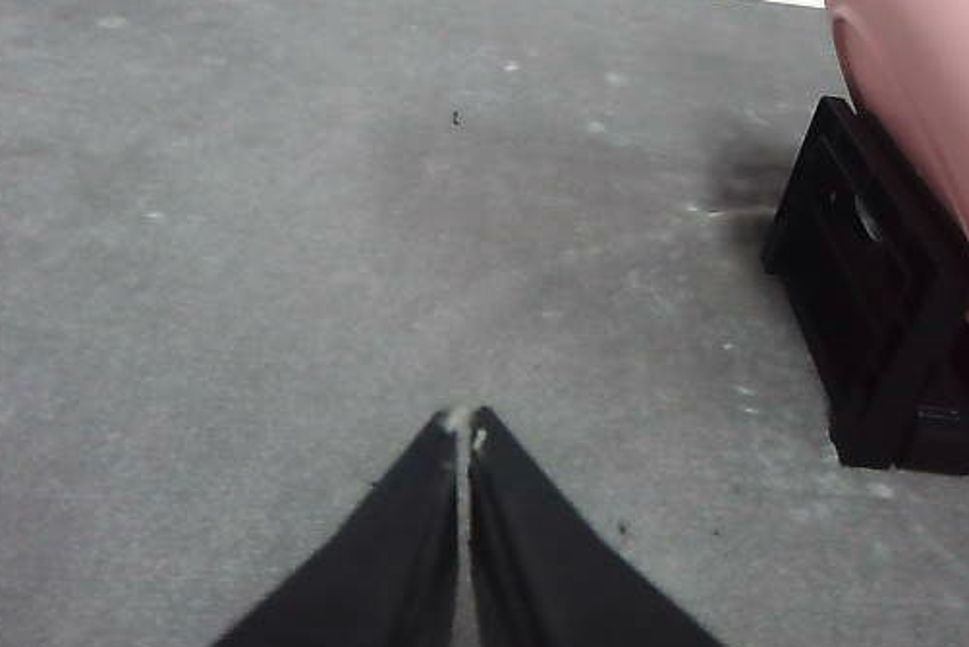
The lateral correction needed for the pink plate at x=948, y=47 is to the right.
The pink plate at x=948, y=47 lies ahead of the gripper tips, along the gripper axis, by 119 millimetres.
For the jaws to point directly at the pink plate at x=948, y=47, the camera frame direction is up.
